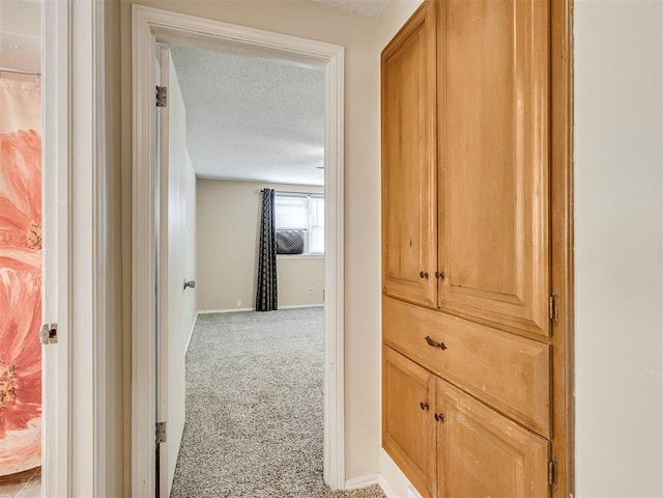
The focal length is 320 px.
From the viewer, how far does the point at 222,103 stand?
9.09 feet

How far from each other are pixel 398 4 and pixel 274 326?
4351mm

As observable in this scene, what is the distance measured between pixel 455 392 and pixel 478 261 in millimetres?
481

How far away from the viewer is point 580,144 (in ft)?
2.48

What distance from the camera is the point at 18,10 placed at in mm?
867

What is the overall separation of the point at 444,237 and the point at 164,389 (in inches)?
54.7

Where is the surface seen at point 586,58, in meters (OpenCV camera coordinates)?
(0.59, -0.44, 0.74)

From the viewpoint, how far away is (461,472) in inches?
43.8

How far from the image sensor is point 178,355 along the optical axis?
6.16ft

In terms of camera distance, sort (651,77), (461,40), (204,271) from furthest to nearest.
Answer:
(204,271) > (461,40) > (651,77)

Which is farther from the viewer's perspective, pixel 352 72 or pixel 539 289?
pixel 352 72

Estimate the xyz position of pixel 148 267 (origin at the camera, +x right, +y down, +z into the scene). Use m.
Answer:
(-0.78, 0.08, 1.37)

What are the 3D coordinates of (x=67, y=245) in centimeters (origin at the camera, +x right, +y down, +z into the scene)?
(-78, -1, 95)

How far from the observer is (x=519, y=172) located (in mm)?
887

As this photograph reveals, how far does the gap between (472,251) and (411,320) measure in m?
0.47

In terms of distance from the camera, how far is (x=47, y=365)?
3.06ft

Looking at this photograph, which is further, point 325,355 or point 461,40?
point 325,355

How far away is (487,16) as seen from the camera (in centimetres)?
100

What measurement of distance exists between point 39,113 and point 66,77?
0.13 metres

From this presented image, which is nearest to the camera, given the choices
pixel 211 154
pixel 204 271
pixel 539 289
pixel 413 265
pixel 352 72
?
pixel 539 289

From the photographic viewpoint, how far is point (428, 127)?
1.28m

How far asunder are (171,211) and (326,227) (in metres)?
0.79

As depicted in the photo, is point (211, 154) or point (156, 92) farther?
point (211, 154)
